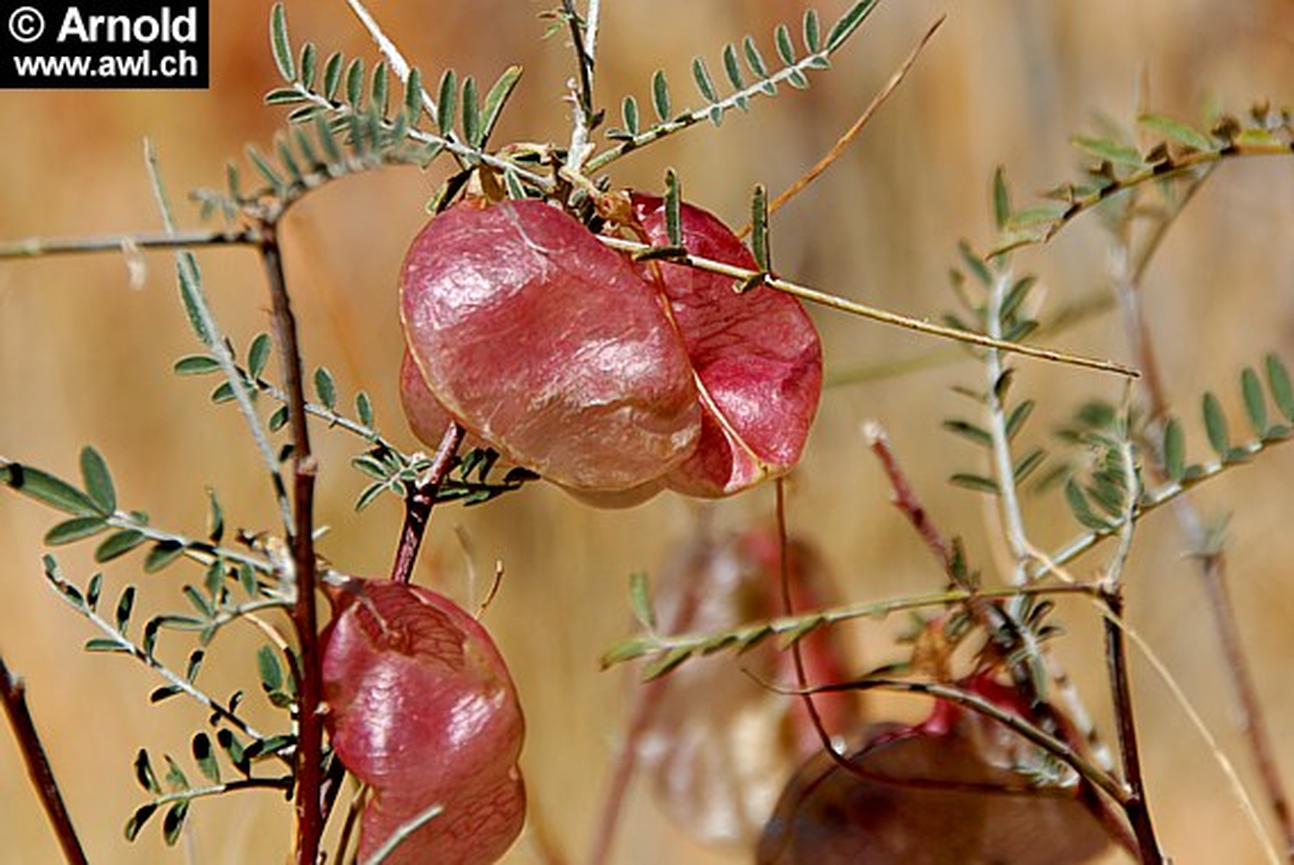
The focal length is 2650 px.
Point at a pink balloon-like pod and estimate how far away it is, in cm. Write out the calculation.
Position in the image: (605, 353)
Edge pixels: (400, 294), (813, 412)
Size in pixels = √((813 − 400)² + (412 − 294)²) = 430 px
Actual size ≈ 5.6 cm
Distance from the camera = focal length × actual size ÷ size in pixels = 2650 × 5.6 ÷ 430 = 34.5 cm
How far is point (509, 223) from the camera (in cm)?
34.0
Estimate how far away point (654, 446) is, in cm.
34.5
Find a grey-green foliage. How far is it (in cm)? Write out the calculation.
Position in the image: (362, 425)
Edge pixels: (185, 357), (516, 489)
Size in pixels = √((516 − 185)² + (489 − 357)²) = 356 px
Actual size ≈ 5.0 cm
Distance from the camera = focal length × actual size ÷ size in pixels = 2650 × 5.0 ÷ 356 = 37.2 cm
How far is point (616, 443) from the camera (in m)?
0.343
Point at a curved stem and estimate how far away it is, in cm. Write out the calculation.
Position in the image: (861, 307)
Edge pixels: (602, 239), (1133, 375)
Size in pixels = √((1133 − 602)² + (375 − 239)²) = 548 px
Actual size ≈ 7.2 cm
Distance from the camera = focal length × actual size ÷ size in pixels = 2650 × 7.2 ÷ 548 = 34.8 cm
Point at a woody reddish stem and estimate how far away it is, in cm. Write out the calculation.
Position in the image: (425, 502)
Edge pixels: (393, 580), (455, 421)
Size in pixels = √((455 − 393)² + (580 − 421)²) = 171 px
Actual size ≈ 2.3 cm
Distance from the camera = focal length × actual size ÷ size in pixels = 2650 × 2.3 ÷ 171 = 35.6 cm
